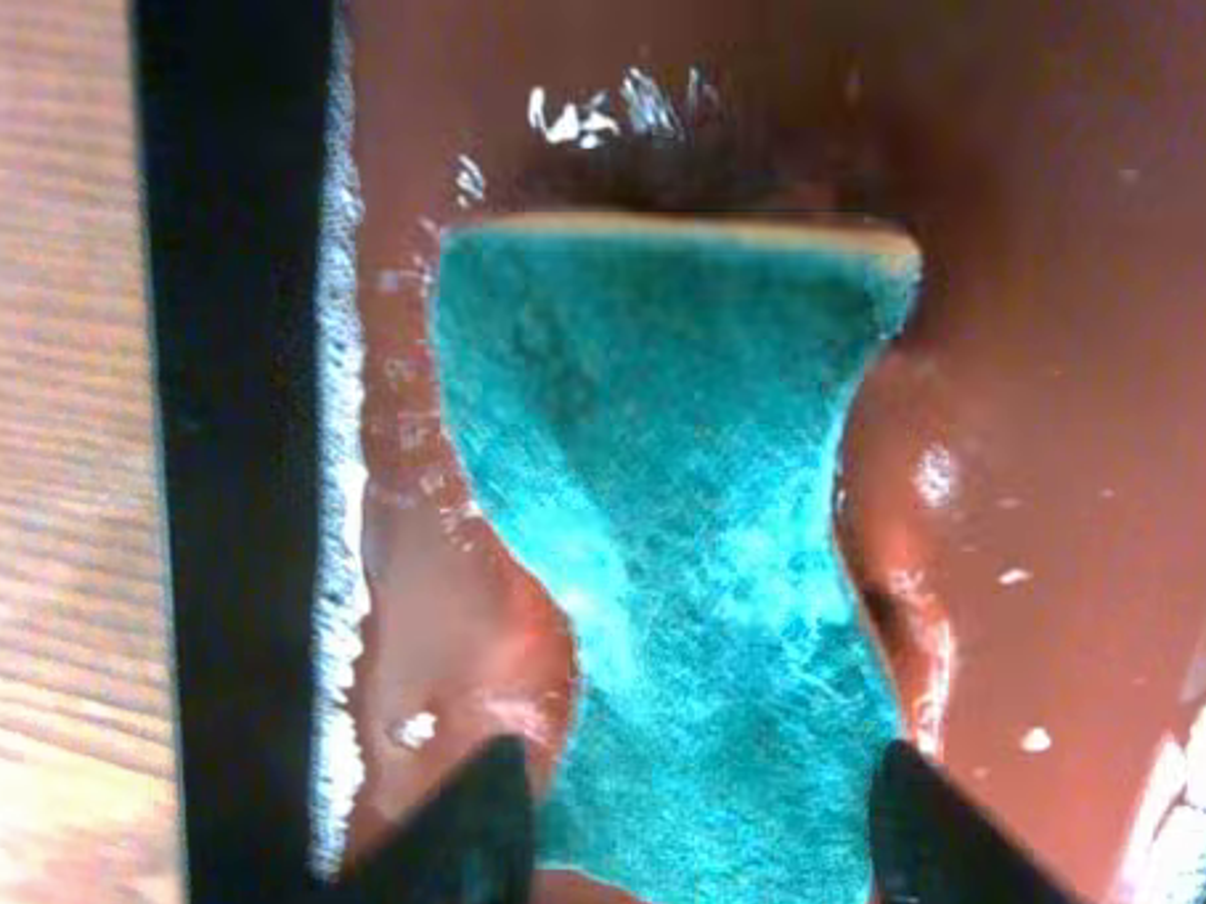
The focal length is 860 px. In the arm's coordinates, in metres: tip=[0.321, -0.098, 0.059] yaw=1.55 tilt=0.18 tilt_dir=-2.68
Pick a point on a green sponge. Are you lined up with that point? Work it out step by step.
Green sponge: pixel (669, 584)
Going straight down, the gripper lands at: (713, 652)
Error right in the image ≈ -0.006 m
Error up in the image ≈ 0.011 m
Image right, in the arm's axes = (cos(yaw), sin(yaw)) = (cos(1.55), sin(1.55)) = (0.021, 1.000)
Image up, in the arm's axes = (-sin(yaw), cos(yaw)) = (-1.000, 0.021)
Move = error right × image right + error up × image up = -0.006 × (0.021, 1.000) + 0.011 × (-1.000, 0.021) = (-0.011, -0.006) m
New position = tip + move = (0.321, -0.098) + (-0.011, -0.006) = (0.310, -0.104) m
Distance to move = √((-0.011)² + (-0.006)²) = 0.013 m
Lined up (within 0.02 m)? 0.013 < 0.02, so yes
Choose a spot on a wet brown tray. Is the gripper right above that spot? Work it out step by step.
Wet brown tray: pixel (1119, 398)
Going straight down, the gripper lands at: (713, 652)
Error right in the image ≈ 0.063 m
Error up in the image ≈ 0.033 m
Image right, in the arm's axes = (cos(yaw), sin(yaw)) = (cos(1.55), sin(1.55)) = (0.021, 1.000)
Image up, in the arm's axes = (-sin(yaw), cos(yaw)) = (-1.000, 0.021)
Move = error right × image right + error up × image up = 0.063 × (0.021, 1.000) + 0.033 × (-1.000, 0.021) = (-0.032, 0.064) m
New position = tip + move = (0.321, -0.098) + (-0.032, 0.064) = (0.289, -0.034) m
Distance to move = √((-0.032)² + 0.064²) = 0.072 m
Lined up (within 0.02 m)? 0.072 ≥ 0.02, so no
